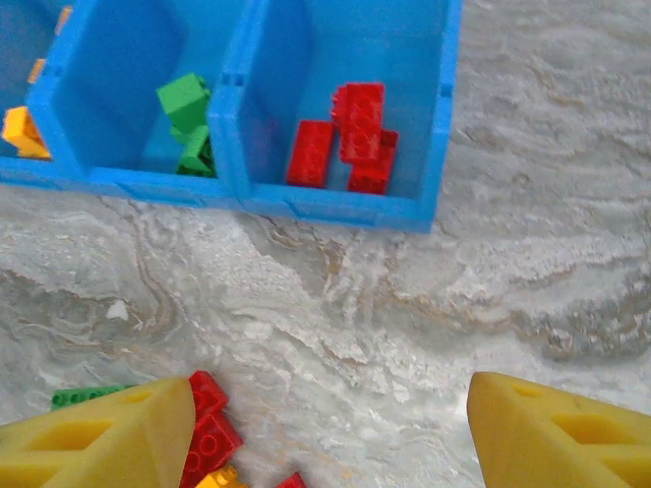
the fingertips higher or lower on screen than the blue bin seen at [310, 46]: lower
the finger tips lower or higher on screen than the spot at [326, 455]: higher
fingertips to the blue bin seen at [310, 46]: 39.7 centimetres
